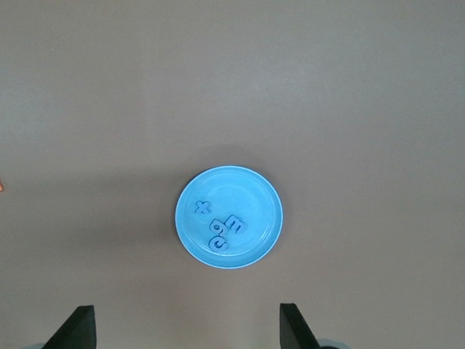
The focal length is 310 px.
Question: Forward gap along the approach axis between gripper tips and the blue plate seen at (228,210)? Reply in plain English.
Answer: 16.9 inches from the fingertips.

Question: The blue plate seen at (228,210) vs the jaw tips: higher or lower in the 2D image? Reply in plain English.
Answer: In the 2D image, the blue plate seen at (228,210) appears higher than the jaw tips.

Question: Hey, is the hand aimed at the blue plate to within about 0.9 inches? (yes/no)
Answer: no

